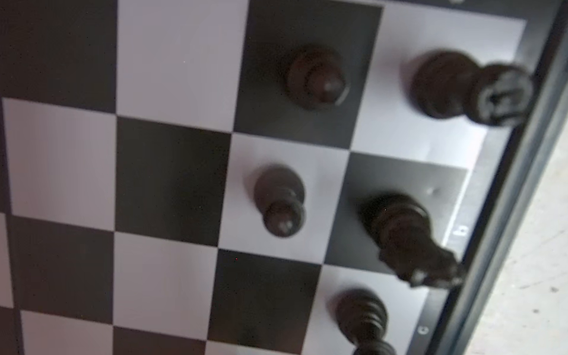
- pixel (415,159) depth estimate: 10 cm.
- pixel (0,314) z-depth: 10 cm.
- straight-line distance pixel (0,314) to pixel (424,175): 12 cm.
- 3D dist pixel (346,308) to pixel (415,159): 4 cm.
